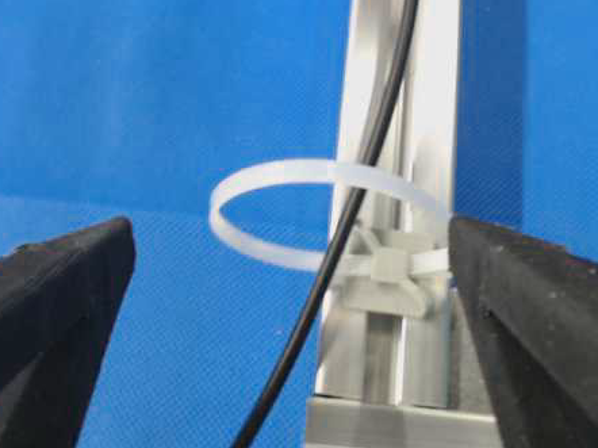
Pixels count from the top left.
measured depth of the frame bar seen at <436, 27> ... 23 cm
farther of point <506, 50> and point <394, 301> ... Point <506, 50>
depth reading for point <273, 228> ... 24 cm
nearer of point <226, 383> and point <191, 50> ... Point <226, 383>
